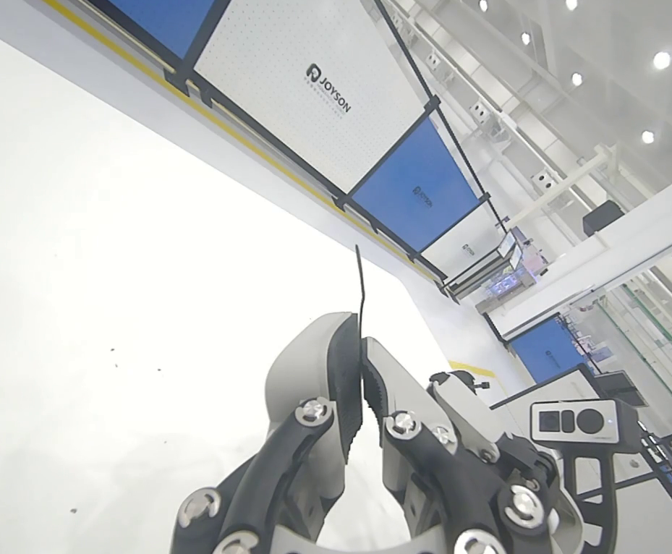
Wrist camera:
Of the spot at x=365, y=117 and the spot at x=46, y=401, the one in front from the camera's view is the spot at x=46, y=401.
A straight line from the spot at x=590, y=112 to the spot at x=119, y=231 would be 5.45 m long.
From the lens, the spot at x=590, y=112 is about 4.16 m away.
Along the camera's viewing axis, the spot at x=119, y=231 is 0.28 m out.
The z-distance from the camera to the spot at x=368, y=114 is 2.39 m.
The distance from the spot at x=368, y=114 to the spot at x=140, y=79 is 1.30 m.
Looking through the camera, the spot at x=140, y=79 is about 1.82 m away.
